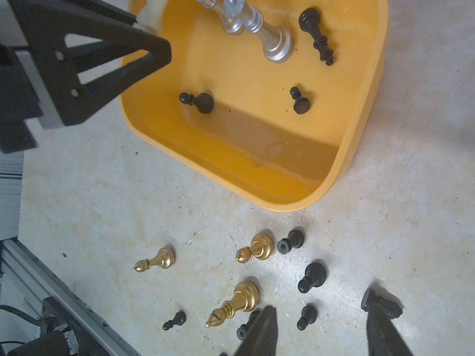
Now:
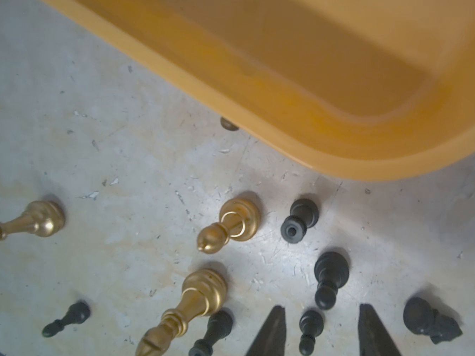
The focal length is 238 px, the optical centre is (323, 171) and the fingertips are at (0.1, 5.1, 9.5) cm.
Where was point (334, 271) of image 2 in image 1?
[313, 272]
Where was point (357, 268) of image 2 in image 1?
[331, 272]
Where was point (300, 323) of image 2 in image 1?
[301, 313]
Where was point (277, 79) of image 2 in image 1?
[273, 166]
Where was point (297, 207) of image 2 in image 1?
[290, 235]
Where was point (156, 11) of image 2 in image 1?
[218, 142]
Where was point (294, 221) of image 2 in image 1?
[284, 241]
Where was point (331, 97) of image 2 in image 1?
[300, 171]
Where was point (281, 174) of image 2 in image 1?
[282, 216]
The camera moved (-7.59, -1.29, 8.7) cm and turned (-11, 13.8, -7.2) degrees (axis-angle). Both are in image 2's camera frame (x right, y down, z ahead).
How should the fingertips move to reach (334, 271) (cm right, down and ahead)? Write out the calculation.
Same point in image 1: (313, 272)
Lens distortion: small
Corrected for the turn = (313, 272) rotated by (11, -13.8, 7.2) degrees = (246, 219)
Parallax in x = 246 - 334 = -88 px
Pixels from centre = 246 - 323 = -77 px
Depth = (focal length * move right - pixels from centre * move ahead) / parallax = (238 * (-7.59) - (-77) * 8.7) / (-88) = (-1806.42 - (-669.9)) / (-88) = -1136.52 / (-88) = 12.9 cm
Right of the camera ~ 0.6 cm
Down from the camera ~ 5.1 cm
From the fingertips = (right, down, depth) - fingertips = (0.6, 5.1, 12.9) - (0.1, 5.1, 9.5) = (0.5, 0.0, 3.4) cm
Between the fingers? no
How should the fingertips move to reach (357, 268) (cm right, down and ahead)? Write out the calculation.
Same point in image 1: (331, 272)
Lens distortion: small
Corrected for the turn = (331, 272) rotated by (11, -13.8, 7.2) degrees = (265, 220)
Parallax in x = 265 - 357 = -92 px
Pixels from centre = 265 - 323 = -58 px
Depth = (focal length * move right - pixels from centre * move ahead) / parallax = (238 * (-7.59) - (-58) * 8.7) / (-92) = (-1806.42 - (-504.6)) / (-92) = -1301.82 / (-92) = 14.2 cm
Right of the camera ~ 2.0 cm
Down from the camera ~ 5.4 cm
From the fingertips = (right, down, depth) - fingertips = (2.0, 5.4, 14.2) - (0.1, 5.1, 9.5) = (1.9, 0.3, 4.7) cm
Between the fingers? no
